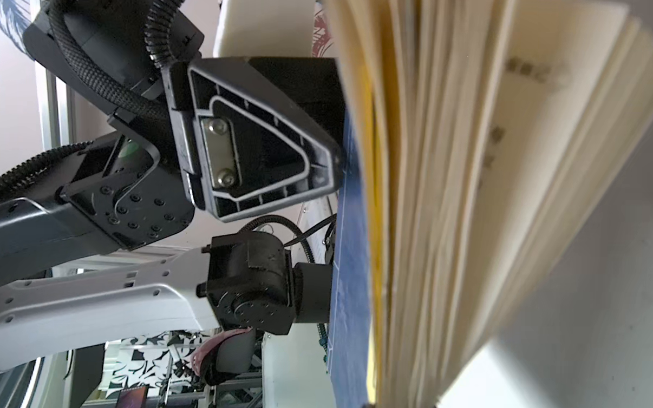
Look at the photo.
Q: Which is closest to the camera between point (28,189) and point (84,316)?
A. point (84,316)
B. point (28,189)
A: B.
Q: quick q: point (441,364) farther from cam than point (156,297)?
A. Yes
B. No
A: B.
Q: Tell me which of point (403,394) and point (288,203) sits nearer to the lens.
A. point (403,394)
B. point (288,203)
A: A.
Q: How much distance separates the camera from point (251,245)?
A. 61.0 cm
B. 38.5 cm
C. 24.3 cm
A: B.
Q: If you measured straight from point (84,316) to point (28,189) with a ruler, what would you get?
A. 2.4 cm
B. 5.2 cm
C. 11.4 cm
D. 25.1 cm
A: C.
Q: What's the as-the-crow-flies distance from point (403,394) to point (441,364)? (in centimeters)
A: 1.0 cm
